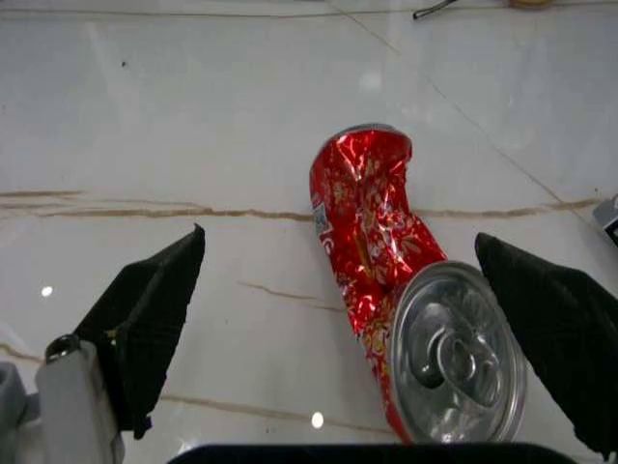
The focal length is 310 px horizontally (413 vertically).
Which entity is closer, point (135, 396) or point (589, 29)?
point (135, 396)

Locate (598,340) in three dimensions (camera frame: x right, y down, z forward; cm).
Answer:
(6.5, 1.8, 7.0)

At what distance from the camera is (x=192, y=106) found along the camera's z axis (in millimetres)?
294

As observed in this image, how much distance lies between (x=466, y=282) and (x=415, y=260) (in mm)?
27

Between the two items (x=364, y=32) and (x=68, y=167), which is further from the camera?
(x=364, y=32)

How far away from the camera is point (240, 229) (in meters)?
0.201

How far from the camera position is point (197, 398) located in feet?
0.474

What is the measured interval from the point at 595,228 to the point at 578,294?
13.7 centimetres

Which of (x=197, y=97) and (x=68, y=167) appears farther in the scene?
(x=197, y=97)

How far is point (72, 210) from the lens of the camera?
0.227 meters

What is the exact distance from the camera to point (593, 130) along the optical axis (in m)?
0.224

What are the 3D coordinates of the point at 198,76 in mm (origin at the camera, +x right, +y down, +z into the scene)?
(-113, -125, 328)

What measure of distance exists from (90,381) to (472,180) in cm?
21.6

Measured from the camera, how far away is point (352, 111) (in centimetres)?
26.5

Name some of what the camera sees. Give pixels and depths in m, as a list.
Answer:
- red can (372, 222): 0.152 m

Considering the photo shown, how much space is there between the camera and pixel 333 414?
5.32 inches

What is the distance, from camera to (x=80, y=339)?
0.229 ft

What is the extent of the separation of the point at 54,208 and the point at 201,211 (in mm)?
117
